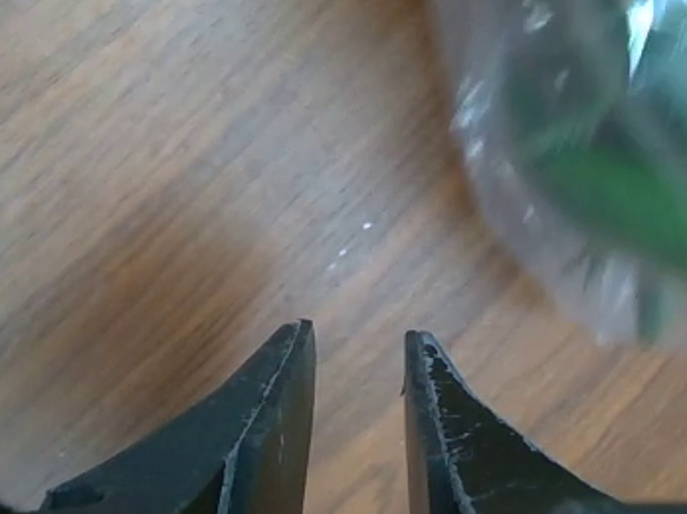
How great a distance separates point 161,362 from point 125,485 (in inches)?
4.88

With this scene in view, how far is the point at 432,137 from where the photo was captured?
21.2 cm

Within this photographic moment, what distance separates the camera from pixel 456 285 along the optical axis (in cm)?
22.1

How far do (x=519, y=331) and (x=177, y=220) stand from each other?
104 millimetres

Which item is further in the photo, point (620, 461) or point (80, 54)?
point (620, 461)

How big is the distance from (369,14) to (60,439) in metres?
0.133

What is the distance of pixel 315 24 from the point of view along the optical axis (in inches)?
7.82

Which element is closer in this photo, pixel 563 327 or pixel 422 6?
pixel 422 6

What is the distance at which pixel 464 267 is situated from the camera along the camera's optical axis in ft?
0.723

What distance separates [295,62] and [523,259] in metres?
0.087

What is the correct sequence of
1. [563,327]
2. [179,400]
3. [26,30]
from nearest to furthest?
[26,30] → [179,400] → [563,327]

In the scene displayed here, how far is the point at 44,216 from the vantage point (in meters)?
0.187

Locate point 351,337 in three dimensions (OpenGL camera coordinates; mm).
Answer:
(2, -22, -214)

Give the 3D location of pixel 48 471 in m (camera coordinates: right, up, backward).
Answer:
(-0.072, -0.052, -0.196)

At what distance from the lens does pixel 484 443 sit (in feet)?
0.295

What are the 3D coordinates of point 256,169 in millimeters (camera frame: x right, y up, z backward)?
(-22, 23, -200)

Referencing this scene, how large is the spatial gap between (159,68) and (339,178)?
5.3 centimetres

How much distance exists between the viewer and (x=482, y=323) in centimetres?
22.5

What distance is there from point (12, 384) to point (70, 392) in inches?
0.51

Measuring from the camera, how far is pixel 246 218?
0.201 m

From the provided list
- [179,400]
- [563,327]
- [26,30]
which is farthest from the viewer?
[563,327]

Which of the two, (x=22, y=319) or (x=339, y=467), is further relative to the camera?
(x=339, y=467)

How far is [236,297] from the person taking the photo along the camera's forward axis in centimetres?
20.3
